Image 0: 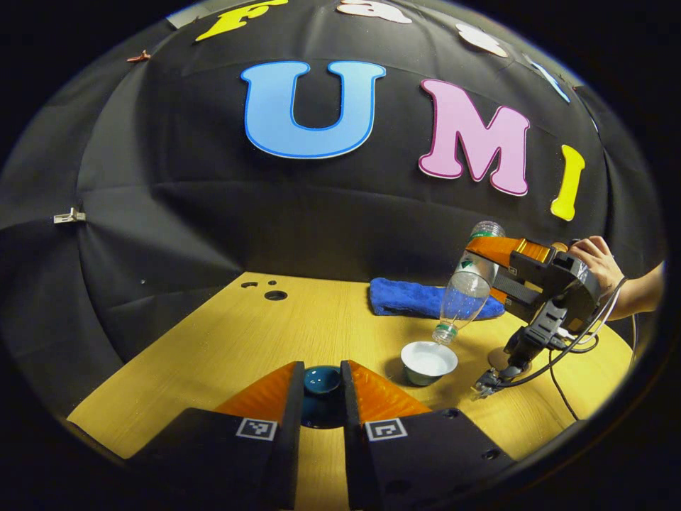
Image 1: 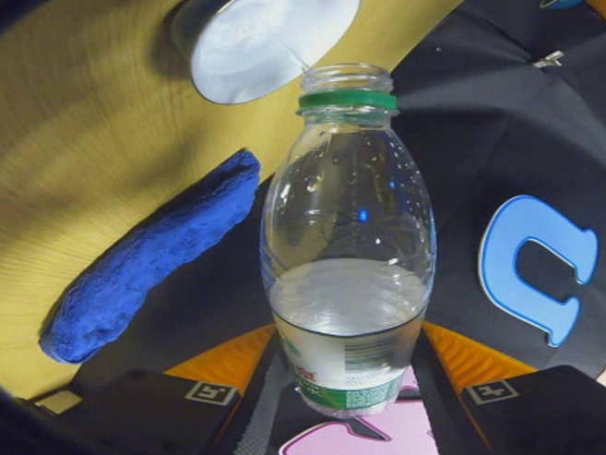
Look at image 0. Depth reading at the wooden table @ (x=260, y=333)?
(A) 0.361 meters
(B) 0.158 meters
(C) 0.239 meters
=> (A) 0.361 meters
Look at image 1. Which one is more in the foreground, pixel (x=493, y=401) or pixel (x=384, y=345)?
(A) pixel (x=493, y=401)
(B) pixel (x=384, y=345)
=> (A) pixel (x=493, y=401)
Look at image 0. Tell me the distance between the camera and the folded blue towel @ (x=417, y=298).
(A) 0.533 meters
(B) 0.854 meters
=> (A) 0.533 meters
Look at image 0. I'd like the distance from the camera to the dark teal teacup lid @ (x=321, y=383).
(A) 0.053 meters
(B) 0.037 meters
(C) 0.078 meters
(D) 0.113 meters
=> (D) 0.113 meters
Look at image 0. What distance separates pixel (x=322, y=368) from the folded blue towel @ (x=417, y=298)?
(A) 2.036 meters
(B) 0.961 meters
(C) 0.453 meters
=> (C) 0.453 meters
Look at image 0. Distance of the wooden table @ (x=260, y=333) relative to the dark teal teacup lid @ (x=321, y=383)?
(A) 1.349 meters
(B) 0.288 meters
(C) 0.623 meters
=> (B) 0.288 meters
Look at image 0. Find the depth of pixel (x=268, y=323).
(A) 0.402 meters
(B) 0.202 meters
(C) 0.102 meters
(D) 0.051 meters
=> (A) 0.402 meters
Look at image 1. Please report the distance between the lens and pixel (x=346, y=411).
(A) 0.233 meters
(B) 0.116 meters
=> (B) 0.116 meters
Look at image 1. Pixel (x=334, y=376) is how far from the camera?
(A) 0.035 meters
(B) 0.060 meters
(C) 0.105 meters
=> (C) 0.105 meters
